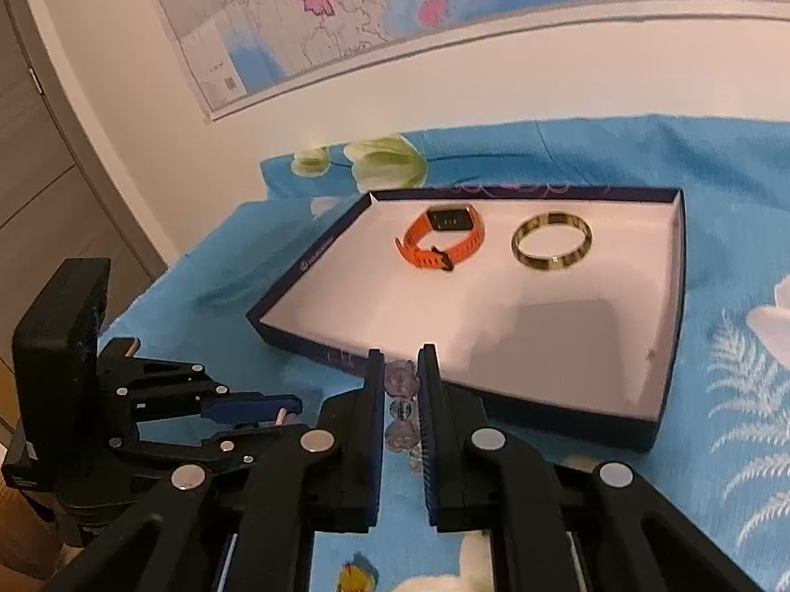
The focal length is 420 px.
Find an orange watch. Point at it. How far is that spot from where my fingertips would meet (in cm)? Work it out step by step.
Where the fingertips would meet: at (401, 373), depth: about 12.9 cm
Orange watch: at (461, 216), depth: about 34.1 cm
Forward = object depth - fingertip depth = 34.1 - 12.9 = 21.2 cm
Right of the fingertips: about 5.1 cm
Down from the fingertips: about -7.1 cm
Distance = sqrt(forward^2 + right^2 + down^2) = sqrt(21.2^2 + 5.1^2 + (-7.1)^2) = 22.9 cm
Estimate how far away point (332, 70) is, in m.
0.479
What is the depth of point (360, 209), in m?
0.414
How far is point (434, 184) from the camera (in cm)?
47.7
